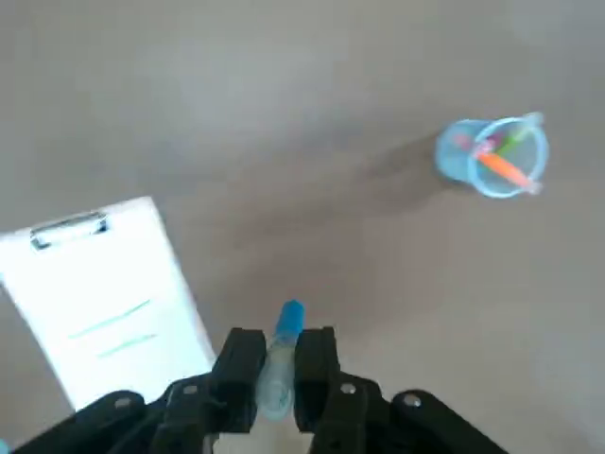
what depth is the spot at (146, 130) at
Roughly 44.8 centimeters
Hey, which is nearer the camera, the spot at (15, 105) or the spot at (549, 256)?
The spot at (15, 105)
Estimate the real-world distance between the spot at (212, 258) and the spot at (45, 237).
Roughly 21.1 centimeters
What depth does the camera see the spot at (407, 274) at?
Roughly 54.9 centimeters
How far into the scene is the spot at (212, 258), counting from the camera?
Roughly 50.7 centimeters
What's the range from the camera to the spot at (45, 237)?
Roughly 46.6 centimeters
How far is the spot at (585, 137) from where the picture was taken?
Roughly 51.5 centimeters
